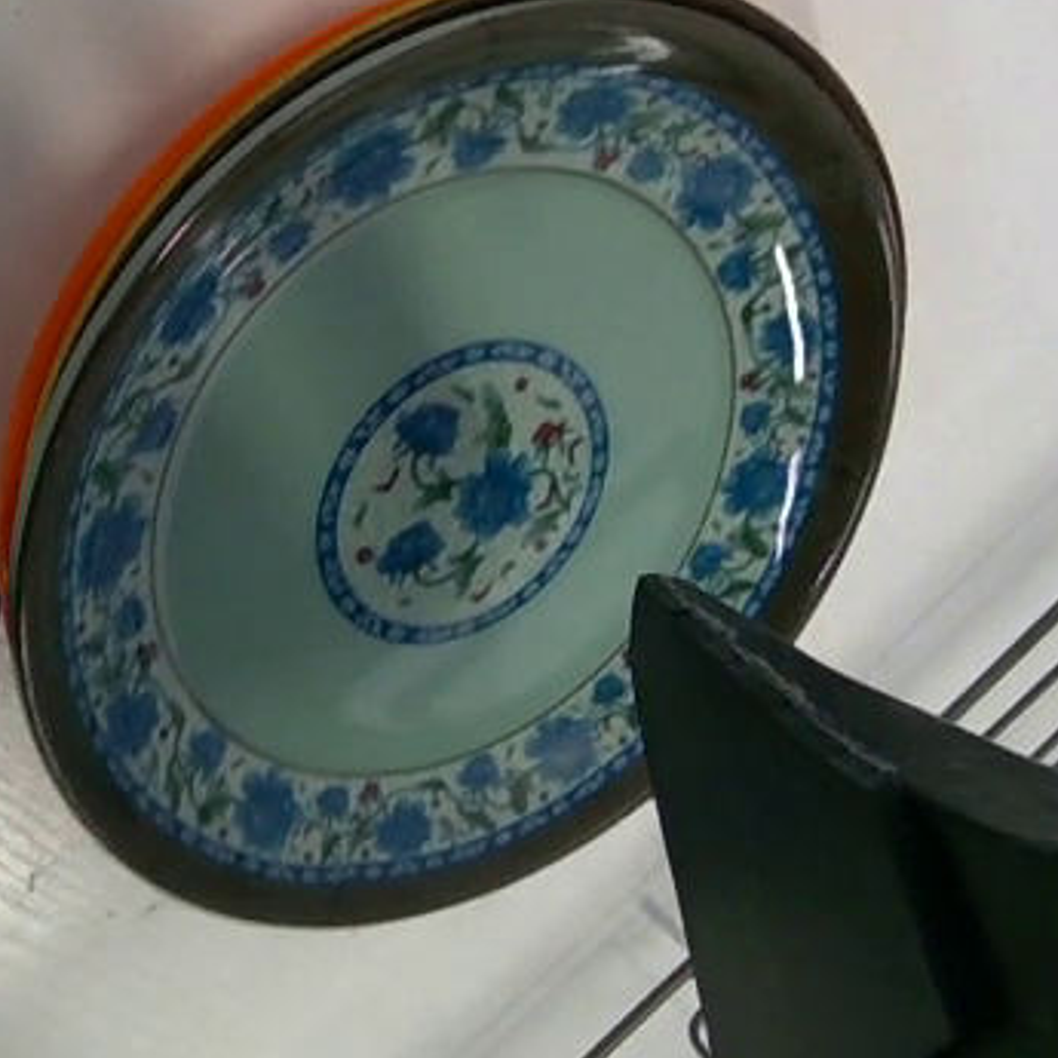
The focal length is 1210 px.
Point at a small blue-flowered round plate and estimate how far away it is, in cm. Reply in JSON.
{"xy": [458, 449], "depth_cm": 18.5}
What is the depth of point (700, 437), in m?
0.206
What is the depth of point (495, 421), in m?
0.185
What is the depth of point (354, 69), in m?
0.141
